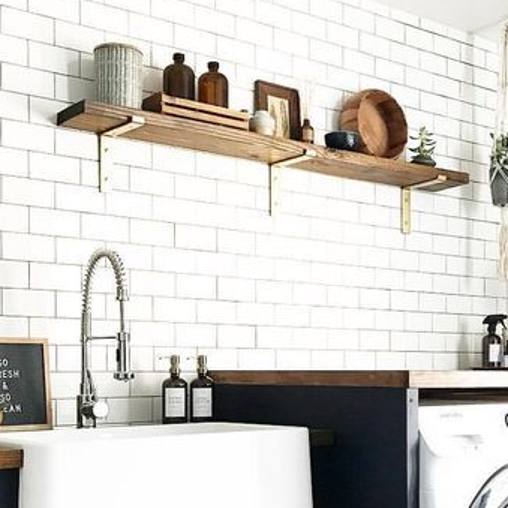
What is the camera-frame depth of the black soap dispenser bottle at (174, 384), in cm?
313.3
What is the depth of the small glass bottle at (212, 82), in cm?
324.0
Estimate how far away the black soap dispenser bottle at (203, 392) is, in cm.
318.9
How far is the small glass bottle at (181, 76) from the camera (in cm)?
315.8
